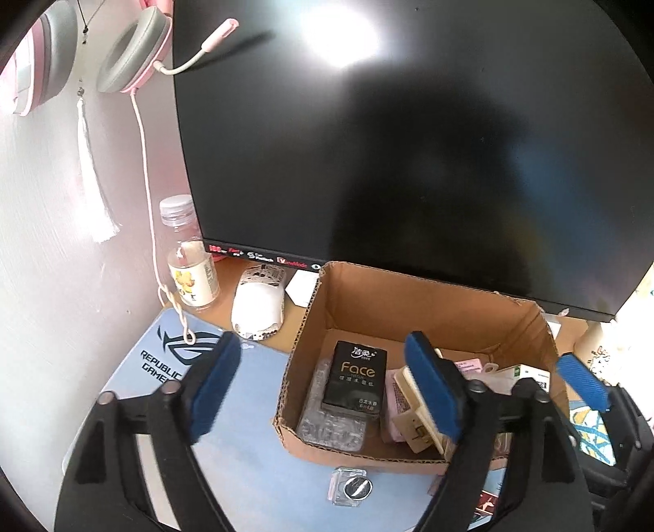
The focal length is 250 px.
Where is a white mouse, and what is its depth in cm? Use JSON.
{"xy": [257, 311], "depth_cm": 27.8}
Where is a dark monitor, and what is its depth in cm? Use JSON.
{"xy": [471, 143], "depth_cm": 13.3}
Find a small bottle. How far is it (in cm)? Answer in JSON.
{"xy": [191, 267], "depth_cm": 25.4}
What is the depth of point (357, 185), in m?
0.177
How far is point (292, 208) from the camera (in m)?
0.202
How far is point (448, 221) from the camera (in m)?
0.179
